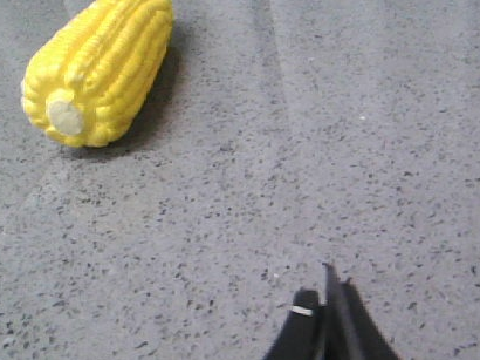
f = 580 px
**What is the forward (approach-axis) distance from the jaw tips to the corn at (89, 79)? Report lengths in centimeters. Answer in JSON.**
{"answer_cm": 15.3}

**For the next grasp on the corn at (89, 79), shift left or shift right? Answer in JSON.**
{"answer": "left"}

